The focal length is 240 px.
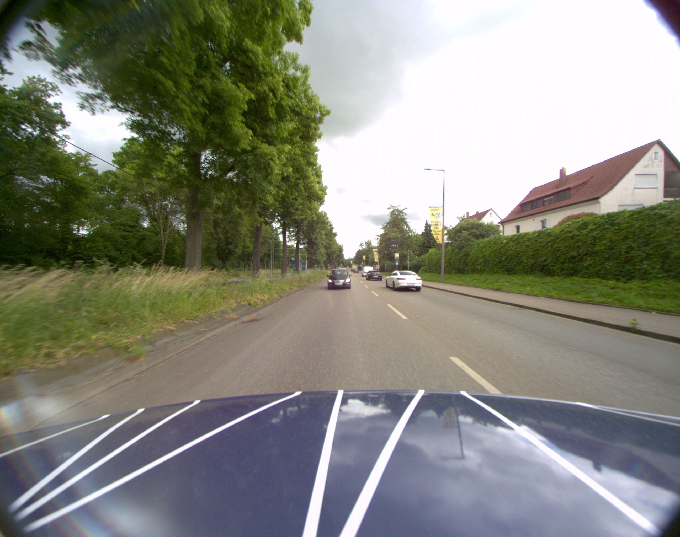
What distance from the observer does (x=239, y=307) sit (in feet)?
28.3

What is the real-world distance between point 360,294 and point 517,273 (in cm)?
1112

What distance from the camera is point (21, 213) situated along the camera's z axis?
587 inches

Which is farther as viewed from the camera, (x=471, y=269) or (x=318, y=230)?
(x=318, y=230)

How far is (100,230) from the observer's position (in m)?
19.7

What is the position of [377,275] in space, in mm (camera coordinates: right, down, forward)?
(4482, 502, 29561)

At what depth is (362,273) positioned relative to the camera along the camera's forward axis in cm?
4826

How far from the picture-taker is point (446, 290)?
16.6 meters

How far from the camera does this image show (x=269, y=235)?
180 ft

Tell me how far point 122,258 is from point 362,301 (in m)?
23.3

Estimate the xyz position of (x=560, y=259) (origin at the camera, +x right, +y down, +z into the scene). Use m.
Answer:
(11.94, -0.65, 13.01)

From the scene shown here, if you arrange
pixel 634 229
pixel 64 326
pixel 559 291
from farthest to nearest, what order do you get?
pixel 559 291 > pixel 634 229 > pixel 64 326

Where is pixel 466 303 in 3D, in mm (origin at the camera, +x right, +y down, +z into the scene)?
(5880, 1505, 11208)

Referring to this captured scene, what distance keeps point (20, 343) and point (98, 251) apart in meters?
22.3

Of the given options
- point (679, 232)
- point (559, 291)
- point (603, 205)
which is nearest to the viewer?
point (679, 232)

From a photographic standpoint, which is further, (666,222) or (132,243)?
(132,243)

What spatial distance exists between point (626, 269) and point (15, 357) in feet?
56.4

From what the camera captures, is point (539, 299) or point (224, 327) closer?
point (224, 327)

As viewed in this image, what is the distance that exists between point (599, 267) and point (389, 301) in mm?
9648

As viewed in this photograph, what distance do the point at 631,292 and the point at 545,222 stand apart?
24034 millimetres

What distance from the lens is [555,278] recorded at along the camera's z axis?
43.4 ft

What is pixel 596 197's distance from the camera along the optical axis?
830 inches

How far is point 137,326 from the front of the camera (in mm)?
4597
